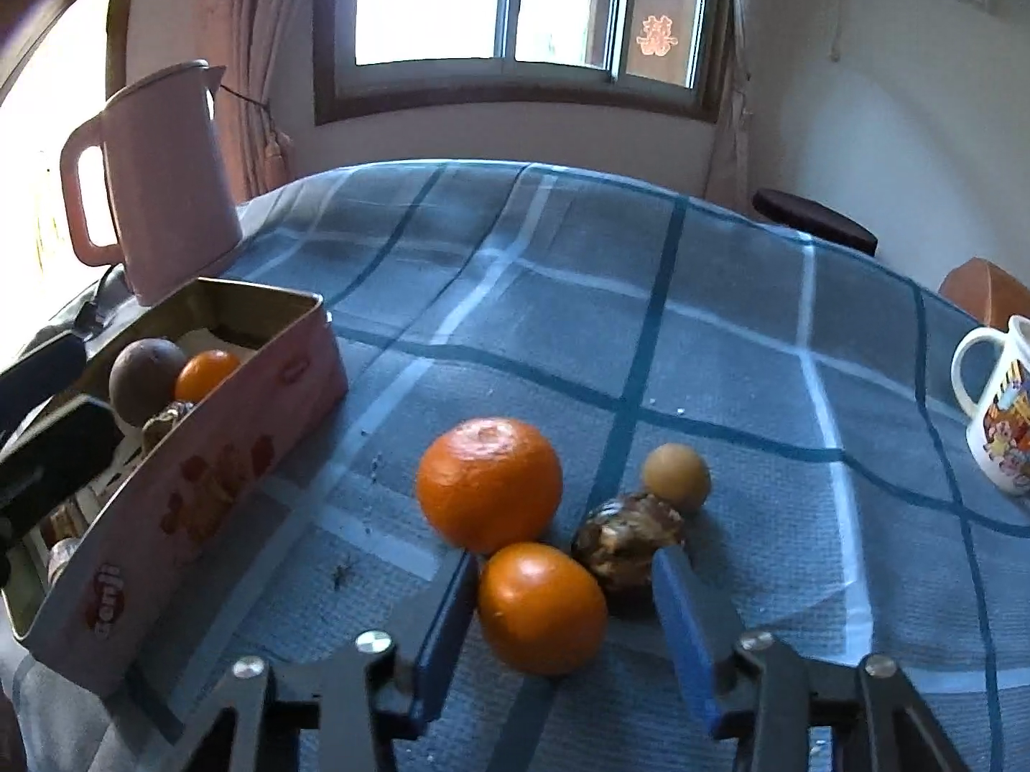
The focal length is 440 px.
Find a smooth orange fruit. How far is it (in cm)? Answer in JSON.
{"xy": [488, 483], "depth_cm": 12.3}
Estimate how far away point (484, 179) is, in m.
0.307
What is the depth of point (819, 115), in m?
1.473
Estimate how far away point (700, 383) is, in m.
0.215
